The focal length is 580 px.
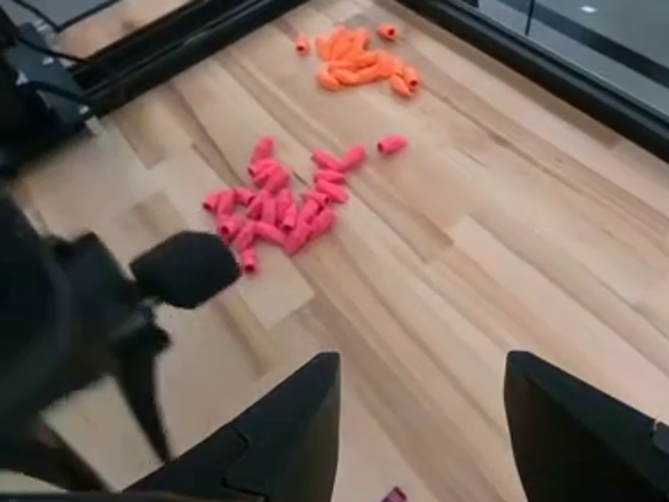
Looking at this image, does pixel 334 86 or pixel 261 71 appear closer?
pixel 334 86

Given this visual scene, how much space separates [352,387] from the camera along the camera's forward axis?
34.7cm

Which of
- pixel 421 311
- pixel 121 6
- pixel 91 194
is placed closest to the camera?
pixel 421 311

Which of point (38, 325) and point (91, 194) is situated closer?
point (38, 325)

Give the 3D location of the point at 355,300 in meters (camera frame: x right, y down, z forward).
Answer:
(0.015, 0.034, 0.384)

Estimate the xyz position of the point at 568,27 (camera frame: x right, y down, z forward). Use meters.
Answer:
(0.751, -0.715, 1.812)

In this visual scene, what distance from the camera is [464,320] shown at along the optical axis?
0.358 m

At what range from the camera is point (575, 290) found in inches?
13.92

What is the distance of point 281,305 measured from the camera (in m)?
0.394

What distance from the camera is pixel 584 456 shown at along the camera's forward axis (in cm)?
7.2

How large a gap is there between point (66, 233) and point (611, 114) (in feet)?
1.437

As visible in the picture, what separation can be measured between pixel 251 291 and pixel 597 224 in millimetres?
242

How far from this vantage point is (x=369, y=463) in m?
0.318

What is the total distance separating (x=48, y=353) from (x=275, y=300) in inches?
8.15

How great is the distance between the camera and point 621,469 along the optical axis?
0.063 metres

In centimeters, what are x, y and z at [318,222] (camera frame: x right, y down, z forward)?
(-1.1, -2.0, 41.9)

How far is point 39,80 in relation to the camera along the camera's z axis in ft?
1.799

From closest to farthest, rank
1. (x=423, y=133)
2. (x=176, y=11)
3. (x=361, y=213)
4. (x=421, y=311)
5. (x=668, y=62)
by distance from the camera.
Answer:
1. (x=421, y=311)
2. (x=361, y=213)
3. (x=423, y=133)
4. (x=176, y=11)
5. (x=668, y=62)

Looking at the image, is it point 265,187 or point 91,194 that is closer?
point 265,187

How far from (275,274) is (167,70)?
280 millimetres

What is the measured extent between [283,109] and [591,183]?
0.268 metres

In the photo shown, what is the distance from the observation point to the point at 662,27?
1.721 m

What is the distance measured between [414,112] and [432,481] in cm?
29.9
